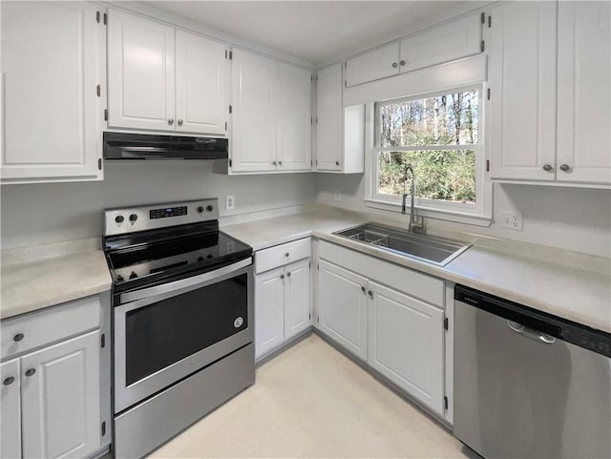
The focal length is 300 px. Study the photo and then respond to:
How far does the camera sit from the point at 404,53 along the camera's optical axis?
6.75ft

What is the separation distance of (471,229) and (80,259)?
2409 millimetres

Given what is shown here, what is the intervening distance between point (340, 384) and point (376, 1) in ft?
7.83

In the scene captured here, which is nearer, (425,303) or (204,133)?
(425,303)

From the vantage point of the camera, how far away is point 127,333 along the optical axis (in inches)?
56.6

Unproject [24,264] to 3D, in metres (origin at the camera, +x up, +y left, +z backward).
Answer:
(-0.19, 1.50, -1.61)

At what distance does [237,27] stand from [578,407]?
105 inches

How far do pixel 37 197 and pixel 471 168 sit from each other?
2691 millimetres

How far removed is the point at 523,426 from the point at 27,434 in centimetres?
209

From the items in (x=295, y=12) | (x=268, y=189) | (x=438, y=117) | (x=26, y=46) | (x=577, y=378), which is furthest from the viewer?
(x=268, y=189)

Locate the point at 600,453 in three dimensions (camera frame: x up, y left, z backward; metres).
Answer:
(-0.83, -1.09, -1.12)

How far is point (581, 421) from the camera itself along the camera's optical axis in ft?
3.78

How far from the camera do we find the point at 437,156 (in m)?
2.28

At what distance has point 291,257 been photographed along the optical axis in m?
2.25

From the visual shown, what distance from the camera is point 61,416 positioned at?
4.31 feet

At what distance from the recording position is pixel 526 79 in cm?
148

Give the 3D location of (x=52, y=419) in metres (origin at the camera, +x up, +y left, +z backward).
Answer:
(-0.81, 1.08, -1.29)

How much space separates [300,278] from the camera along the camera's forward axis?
2.36 m

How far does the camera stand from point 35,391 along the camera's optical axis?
1238 mm

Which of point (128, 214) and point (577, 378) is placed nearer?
point (577, 378)

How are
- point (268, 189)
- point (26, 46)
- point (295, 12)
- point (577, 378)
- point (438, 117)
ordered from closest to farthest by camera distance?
point (577, 378) < point (26, 46) < point (295, 12) < point (438, 117) < point (268, 189)

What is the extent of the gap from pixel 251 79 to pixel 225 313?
168 cm

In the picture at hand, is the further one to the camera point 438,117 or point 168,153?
point 438,117
